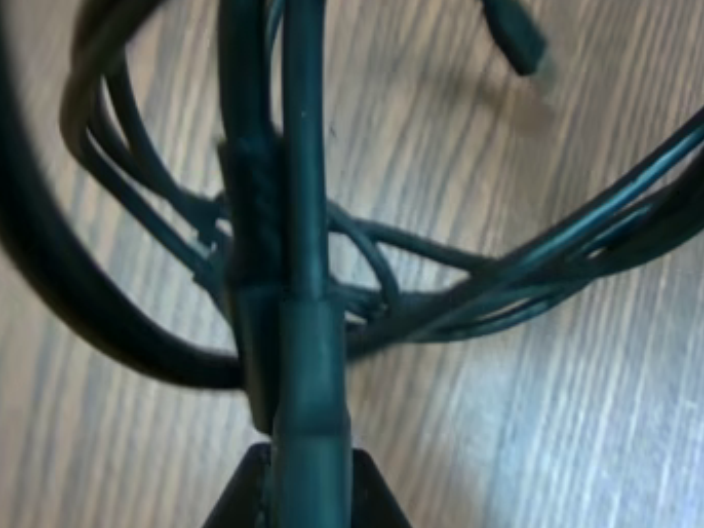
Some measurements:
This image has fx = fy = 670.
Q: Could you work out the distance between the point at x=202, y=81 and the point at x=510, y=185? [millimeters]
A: The distance is about 134 millimeters.
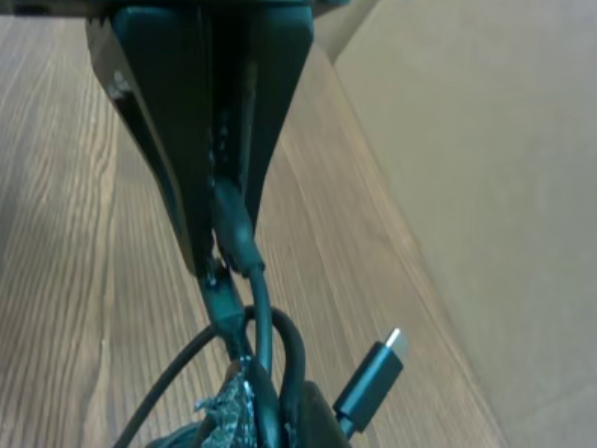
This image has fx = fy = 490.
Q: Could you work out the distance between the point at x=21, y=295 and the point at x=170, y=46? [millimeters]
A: The distance is about 266 millimeters.
